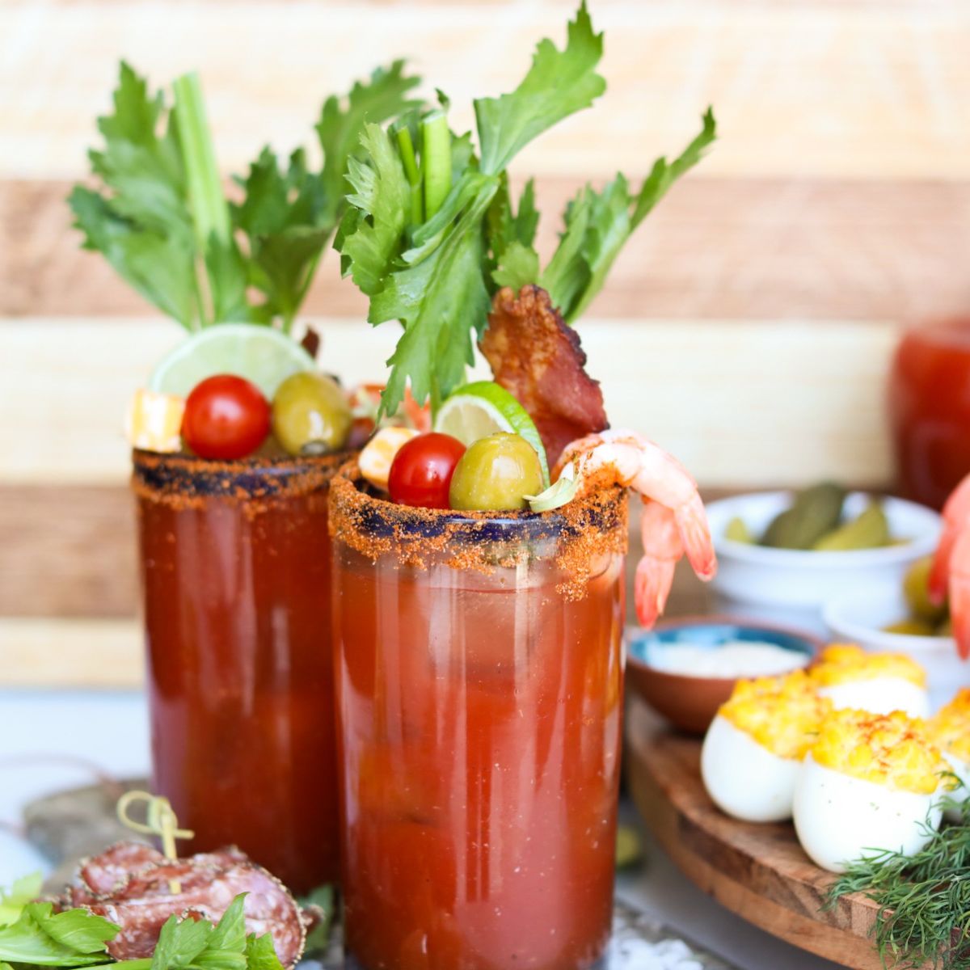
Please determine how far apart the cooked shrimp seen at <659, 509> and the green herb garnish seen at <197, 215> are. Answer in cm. 19.2
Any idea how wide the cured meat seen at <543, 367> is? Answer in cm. 2.5
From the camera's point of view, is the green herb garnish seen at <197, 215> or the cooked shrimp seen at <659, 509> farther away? green herb garnish
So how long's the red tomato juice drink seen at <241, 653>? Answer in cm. 13.4
